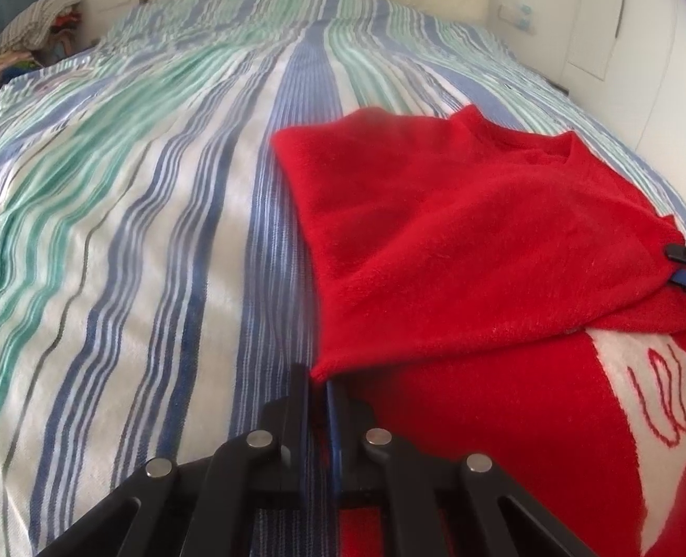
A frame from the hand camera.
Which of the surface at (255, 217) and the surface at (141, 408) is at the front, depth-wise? It looks like the surface at (141, 408) is nearer.
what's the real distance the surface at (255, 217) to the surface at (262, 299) roughly 0.044 m
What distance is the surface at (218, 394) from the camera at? I'd say 0.083 m.
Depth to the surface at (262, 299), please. The camera is 0.107 m from the surface at (262, 299).
